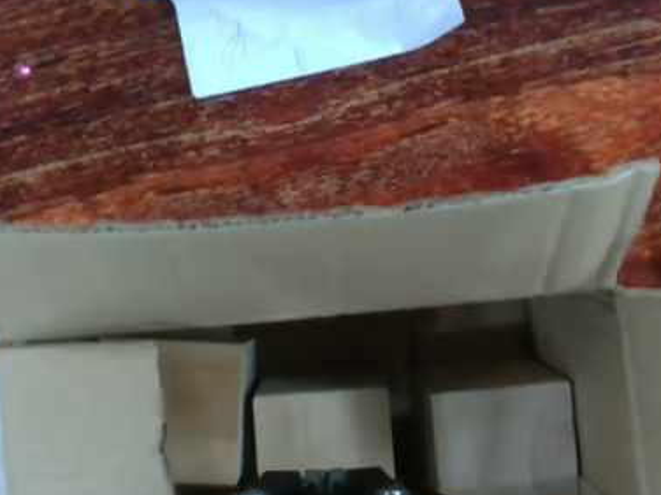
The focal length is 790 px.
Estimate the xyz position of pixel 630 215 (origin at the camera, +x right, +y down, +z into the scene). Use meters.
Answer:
(0.086, -0.009, 0.229)

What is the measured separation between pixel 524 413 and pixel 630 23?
20.3 centimetres

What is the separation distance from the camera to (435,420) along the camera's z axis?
0.332 meters

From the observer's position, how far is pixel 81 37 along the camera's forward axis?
0.395m

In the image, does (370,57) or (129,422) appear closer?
(129,422)

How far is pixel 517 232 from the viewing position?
0.741 feet

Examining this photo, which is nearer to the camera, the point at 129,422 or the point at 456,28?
the point at 129,422

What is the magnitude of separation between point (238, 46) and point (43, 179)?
117 mm

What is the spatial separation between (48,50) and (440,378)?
248 millimetres

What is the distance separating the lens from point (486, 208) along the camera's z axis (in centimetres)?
21.6

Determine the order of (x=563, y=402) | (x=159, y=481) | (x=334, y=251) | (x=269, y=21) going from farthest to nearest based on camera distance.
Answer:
(x=269, y=21) → (x=563, y=402) → (x=159, y=481) → (x=334, y=251)

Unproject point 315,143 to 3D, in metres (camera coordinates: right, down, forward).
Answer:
(-0.007, -0.052, 0.397)

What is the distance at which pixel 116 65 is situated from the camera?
1.298ft

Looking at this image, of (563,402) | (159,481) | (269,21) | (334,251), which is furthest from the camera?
(269,21)

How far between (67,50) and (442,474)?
0.269 metres

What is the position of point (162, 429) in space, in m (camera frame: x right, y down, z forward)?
(-0.054, 0.059, 0.254)

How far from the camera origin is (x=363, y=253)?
22.9 cm

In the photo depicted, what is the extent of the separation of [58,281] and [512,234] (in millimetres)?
132

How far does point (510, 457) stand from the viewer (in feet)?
1.087

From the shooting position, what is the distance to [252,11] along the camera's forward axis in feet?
1.283

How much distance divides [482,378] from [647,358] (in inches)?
4.20

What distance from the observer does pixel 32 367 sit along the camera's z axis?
0.254 m

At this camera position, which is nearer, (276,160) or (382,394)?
(382,394)
